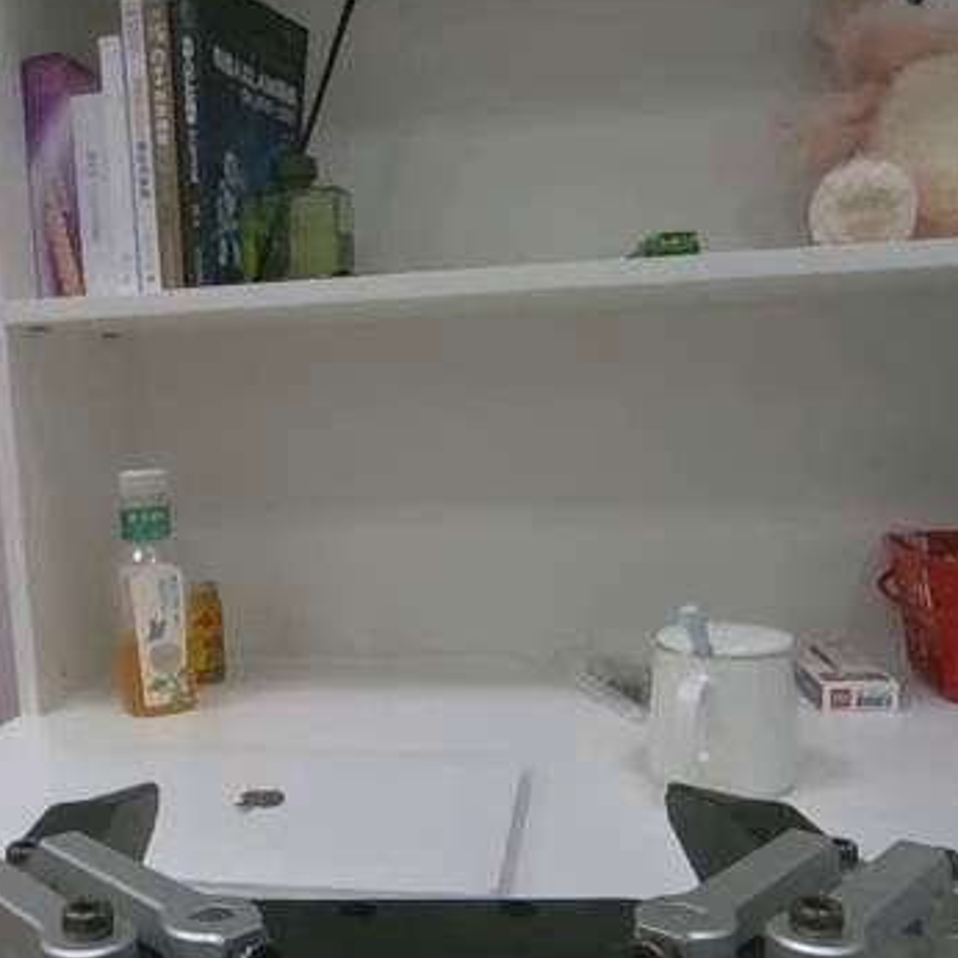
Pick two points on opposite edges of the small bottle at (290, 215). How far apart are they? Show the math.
Real size ≈ 9.3 cm
Opposite edges: (242, 215), (350, 215)
Size in pixels = 350 - 242 = 108 px
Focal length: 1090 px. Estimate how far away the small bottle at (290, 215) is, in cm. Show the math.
Depth = focal length × real size / size in pixels = 1090 × 9.3 / 108 = 93.9 cm
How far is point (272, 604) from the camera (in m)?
1.10
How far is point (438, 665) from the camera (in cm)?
102.4
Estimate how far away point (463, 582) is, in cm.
105.8
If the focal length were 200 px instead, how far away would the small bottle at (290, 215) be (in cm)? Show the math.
Depth = focal length × real size / size in pixels = 200 × 9.3 / 108 = 17.2 cm
